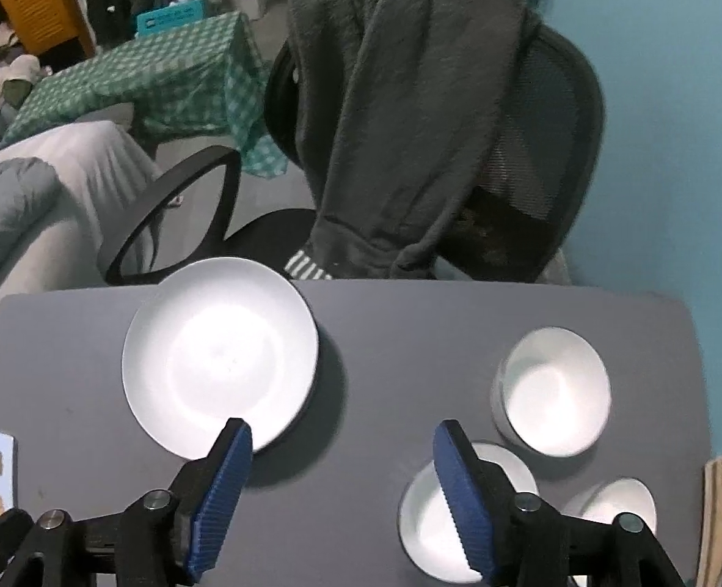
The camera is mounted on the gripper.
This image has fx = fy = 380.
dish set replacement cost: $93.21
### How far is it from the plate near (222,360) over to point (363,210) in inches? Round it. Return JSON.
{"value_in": 12}

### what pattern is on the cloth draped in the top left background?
It has a green and white checked pattern.

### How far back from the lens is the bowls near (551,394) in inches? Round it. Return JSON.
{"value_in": 12}

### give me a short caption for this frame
Gripper over white dishes on grey table

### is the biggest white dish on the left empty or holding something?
It's empty.

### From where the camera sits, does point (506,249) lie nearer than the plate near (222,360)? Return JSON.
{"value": false}

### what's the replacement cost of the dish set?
$93.21

